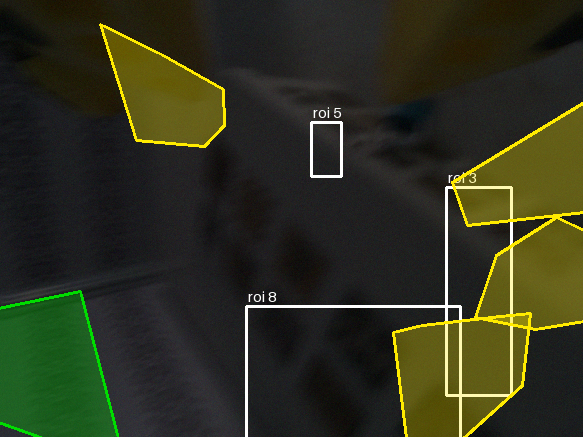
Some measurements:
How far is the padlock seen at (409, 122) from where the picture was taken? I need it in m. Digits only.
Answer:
0.186
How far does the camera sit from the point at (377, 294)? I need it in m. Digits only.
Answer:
0.146
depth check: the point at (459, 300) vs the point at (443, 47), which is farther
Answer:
point at (459, 300)
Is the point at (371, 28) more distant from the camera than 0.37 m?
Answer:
No.
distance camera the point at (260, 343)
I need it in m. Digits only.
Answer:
0.233
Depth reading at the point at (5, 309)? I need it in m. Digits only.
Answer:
0.668
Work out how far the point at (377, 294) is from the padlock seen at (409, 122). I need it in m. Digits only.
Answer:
0.093
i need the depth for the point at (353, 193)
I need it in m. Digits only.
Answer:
0.149
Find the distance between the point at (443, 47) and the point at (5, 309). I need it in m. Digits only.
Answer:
0.861
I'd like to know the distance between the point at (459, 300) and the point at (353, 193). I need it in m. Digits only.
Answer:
0.057
